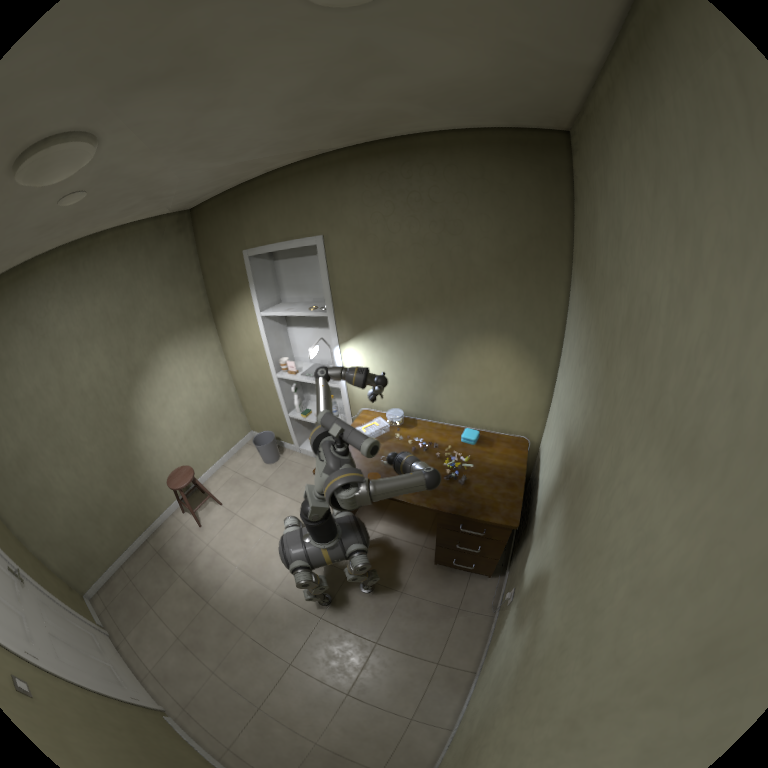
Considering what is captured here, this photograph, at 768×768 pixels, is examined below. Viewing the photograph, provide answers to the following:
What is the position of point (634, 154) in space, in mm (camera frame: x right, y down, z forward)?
(537, -492, 351)

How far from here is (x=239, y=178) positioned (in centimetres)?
156.2

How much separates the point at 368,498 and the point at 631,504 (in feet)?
2.994

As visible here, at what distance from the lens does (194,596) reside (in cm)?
157.4

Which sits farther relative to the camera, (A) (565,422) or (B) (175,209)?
(B) (175,209)

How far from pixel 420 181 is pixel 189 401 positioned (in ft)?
8.597

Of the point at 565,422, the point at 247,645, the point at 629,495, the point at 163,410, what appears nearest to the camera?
the point at 629,495

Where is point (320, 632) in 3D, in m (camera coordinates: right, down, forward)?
(-0.404, 1.580, 1.441)

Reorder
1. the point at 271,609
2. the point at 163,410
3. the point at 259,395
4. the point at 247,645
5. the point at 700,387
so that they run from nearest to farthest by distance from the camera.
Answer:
the point at 700,387 < the point at 247,645 < the point at 271,609 < the point at 163,410 < the point at 259,395

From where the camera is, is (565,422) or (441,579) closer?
(565,422)

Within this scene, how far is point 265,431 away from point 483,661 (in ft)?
9.021

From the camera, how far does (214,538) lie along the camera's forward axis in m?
2.072

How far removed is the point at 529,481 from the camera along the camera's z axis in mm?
1948

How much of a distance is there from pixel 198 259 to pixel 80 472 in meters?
2.126

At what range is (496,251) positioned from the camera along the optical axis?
4.461ft

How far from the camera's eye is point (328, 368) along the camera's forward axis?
155.2 centimetres

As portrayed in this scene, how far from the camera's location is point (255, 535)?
2.126m

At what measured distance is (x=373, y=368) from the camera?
6.777 ft

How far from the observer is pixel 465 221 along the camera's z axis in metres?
1.345

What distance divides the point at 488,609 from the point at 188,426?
291.2cm

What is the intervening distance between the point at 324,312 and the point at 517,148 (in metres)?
1.548

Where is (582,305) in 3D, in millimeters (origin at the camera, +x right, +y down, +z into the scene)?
(802, -317, 1013)

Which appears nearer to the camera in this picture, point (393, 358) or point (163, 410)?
point (393, 358)
